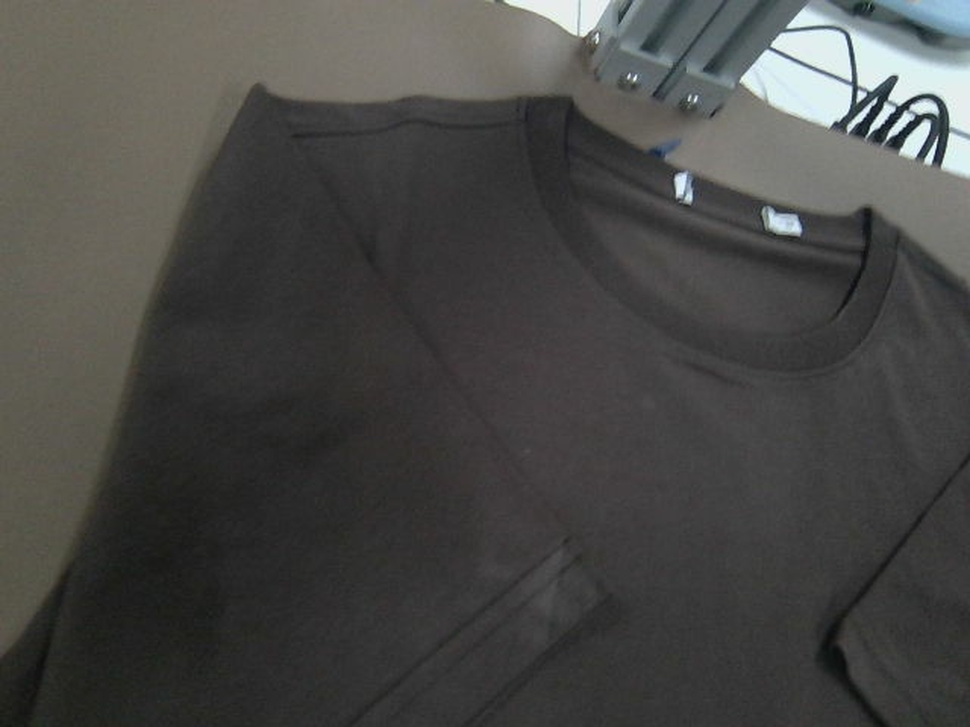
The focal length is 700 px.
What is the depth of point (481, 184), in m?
0.290
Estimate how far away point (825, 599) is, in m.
0.266
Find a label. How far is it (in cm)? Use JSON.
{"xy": [782, 223], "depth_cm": 33.5}
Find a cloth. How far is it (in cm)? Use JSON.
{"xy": [506, 435], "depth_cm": 25.2}
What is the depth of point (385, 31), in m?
0.307
